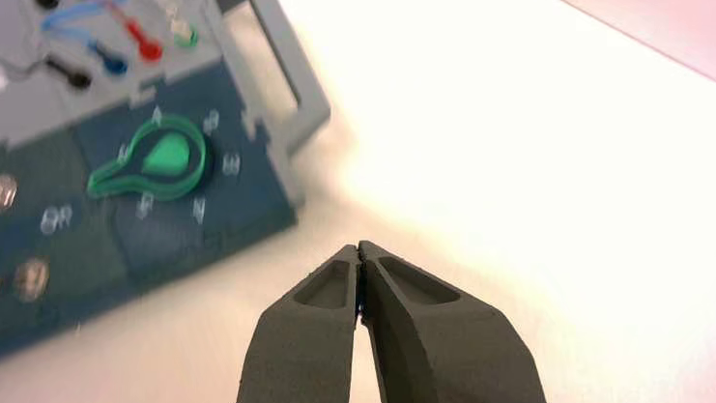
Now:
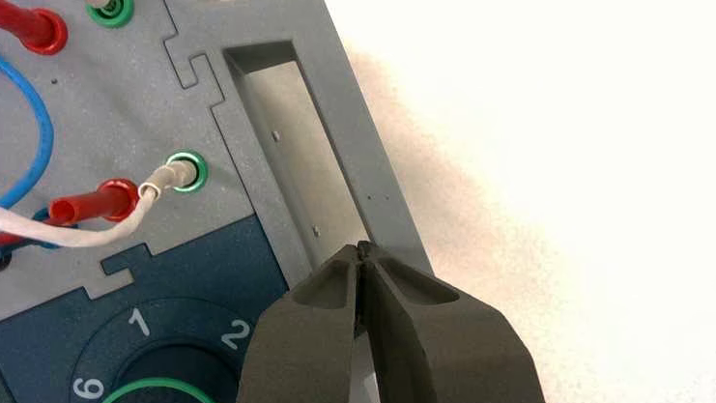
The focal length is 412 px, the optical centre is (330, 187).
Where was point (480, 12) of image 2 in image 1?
[365, 3]
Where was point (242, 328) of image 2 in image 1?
[214, 120]
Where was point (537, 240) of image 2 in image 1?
[417, 137]
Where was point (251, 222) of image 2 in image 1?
[222, 65]
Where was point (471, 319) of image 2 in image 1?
on the gripper
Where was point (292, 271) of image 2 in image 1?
[241, 90]
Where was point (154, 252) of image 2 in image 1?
[167, 80]
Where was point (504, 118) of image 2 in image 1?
[386, 63]
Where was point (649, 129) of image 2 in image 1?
[480, 67]
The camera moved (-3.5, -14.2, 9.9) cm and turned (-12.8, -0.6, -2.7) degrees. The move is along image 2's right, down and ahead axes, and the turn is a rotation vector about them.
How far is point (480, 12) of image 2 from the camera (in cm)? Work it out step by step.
In image 1: (365, 3)
Lens distortion: small
Corrected for the turn = (365, 3) rotated by (12.8, 0.6, 2.7) degrees = (387, -120)
Disparity in y = -120 - 12 = -132 px
Pixels from centre = -120 - 187 = -307 px
Depth = (focal length · move down - pixels from centre · move ahead) / disparity = (412 · (-14.2) - (-307) · 9.9) / (-132) = (-5850.4 - (-3039.3)) / (-132) = -2811.1 / (-132) = 21.3 cm
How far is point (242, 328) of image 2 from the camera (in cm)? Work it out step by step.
In image 1: (214, 120)
Lens distortion: small
Corrected for the turn = (214, 120) rotated by (12.8, 0.6, 2.7) degrees = (217, 15)
Disparity in y = 15 - 328 = -313 px
Pixels from centre = 15 - 187 = -172 px
Depth = (focal length · move down - pixels from centre · move ahead) / disparity = (412 · (-14.2) - (-172) · 9.9) / (-313) = (-5850.4 - (-1702.8)) / (-313) = -4147.6 / (-313) = 13.3 cm
